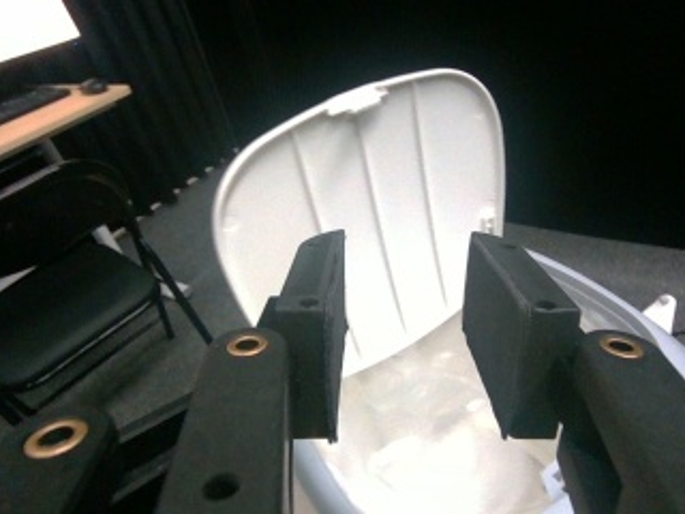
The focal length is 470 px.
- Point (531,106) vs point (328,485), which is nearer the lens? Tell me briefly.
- Should be point (328,485).
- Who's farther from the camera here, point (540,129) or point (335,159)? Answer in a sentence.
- My answer is point (540,129).
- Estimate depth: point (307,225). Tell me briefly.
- 22.7 cm from the camera.
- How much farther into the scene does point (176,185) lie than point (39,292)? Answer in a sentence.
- My estimate is 122.4 cm.
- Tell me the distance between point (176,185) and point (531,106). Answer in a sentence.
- I'd say 178.6 cm.
